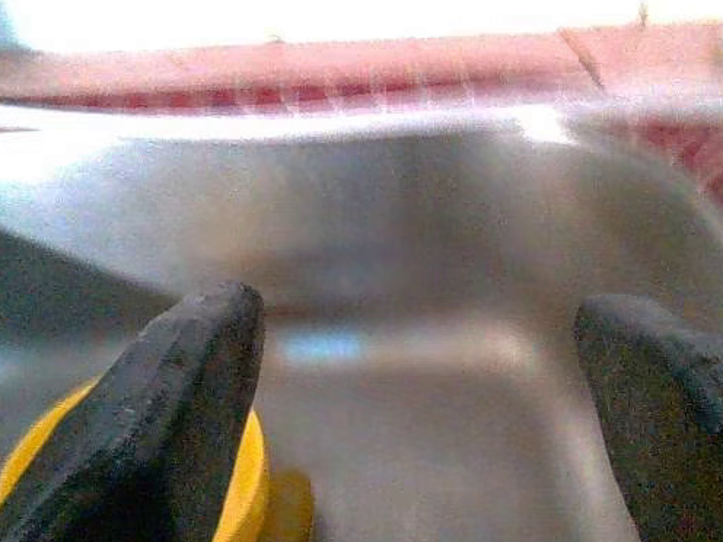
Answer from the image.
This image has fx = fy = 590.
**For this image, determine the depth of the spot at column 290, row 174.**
About 0.248 m.

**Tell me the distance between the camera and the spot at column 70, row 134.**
About 0.242 m.

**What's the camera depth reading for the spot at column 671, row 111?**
About 0.210 m.

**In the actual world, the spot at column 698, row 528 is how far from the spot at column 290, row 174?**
About 0.206 m.

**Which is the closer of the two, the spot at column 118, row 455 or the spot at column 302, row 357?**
The spot at column 118, row 455.

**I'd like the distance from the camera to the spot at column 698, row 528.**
About 0.067 m.

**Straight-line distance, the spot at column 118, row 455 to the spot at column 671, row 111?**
About 0.218 m.

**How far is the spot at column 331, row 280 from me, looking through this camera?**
About 0.289 m.

